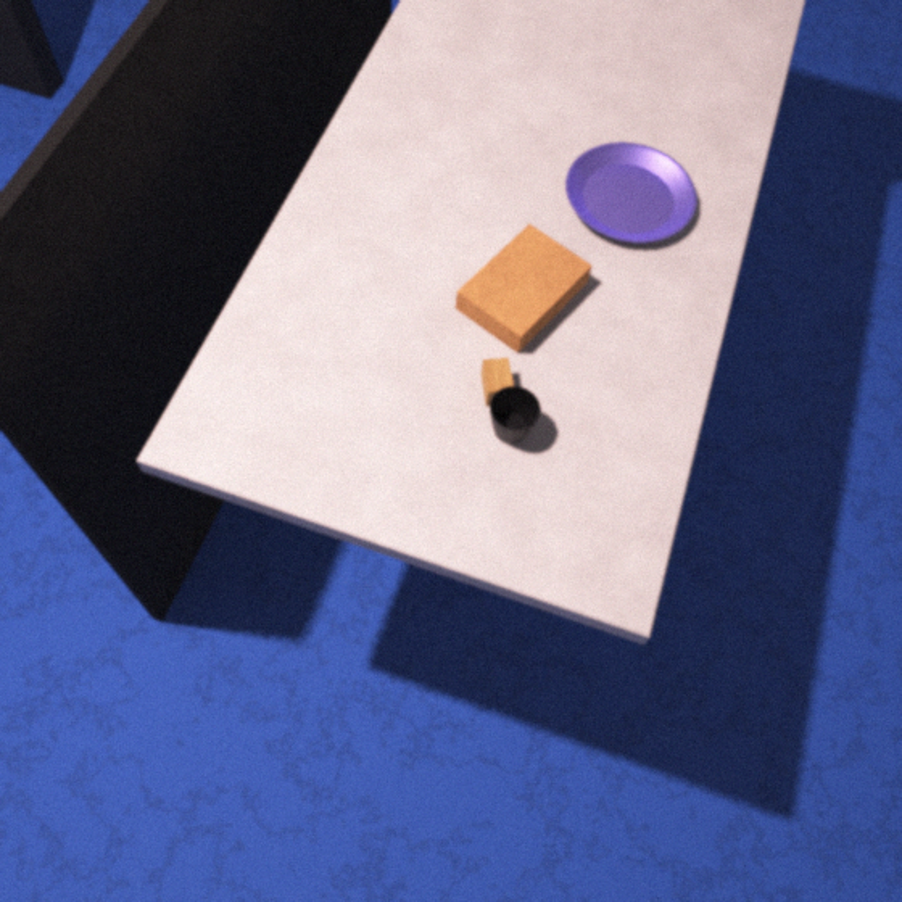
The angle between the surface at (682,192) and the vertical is 60°.
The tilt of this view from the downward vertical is 27°.
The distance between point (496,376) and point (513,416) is 51 millimeters.
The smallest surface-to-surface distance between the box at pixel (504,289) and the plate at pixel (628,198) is 64 millimeters.
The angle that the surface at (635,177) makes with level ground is 0°.
